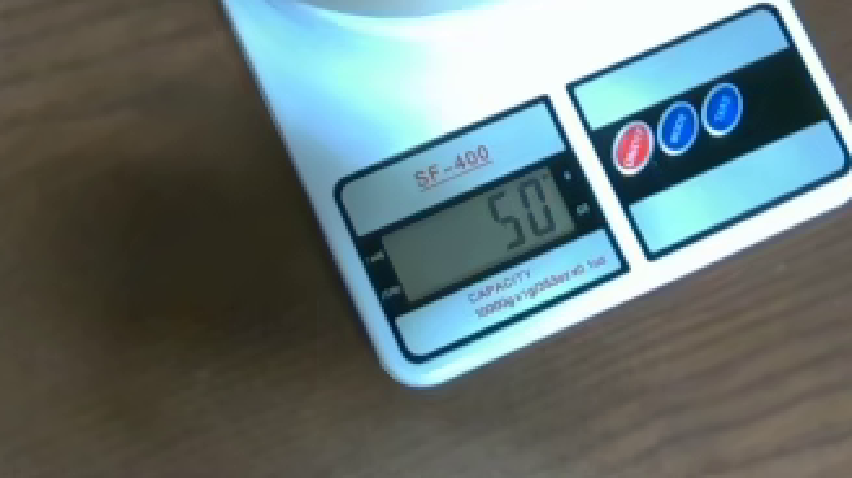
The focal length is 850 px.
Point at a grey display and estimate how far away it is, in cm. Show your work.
Pixel: (484, 232)
Edge pixels: (395, 272), (561, 198)
Apparent size = sqrt((561 - 395)**2 + (272 - 198)**2) = 182 px
Physical size ~ 5.1 cm
Distance from the camera = focal length * physical size / apparent size = 850 * 5.1 / 182 = 23.8 cm
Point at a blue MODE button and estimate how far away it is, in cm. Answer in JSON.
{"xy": [720, 110], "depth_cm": 23.9}
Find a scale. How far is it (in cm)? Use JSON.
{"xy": [559, 141], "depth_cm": 23.7}
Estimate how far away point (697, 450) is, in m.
0.236
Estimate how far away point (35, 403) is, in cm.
24.4
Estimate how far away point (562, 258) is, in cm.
23.3
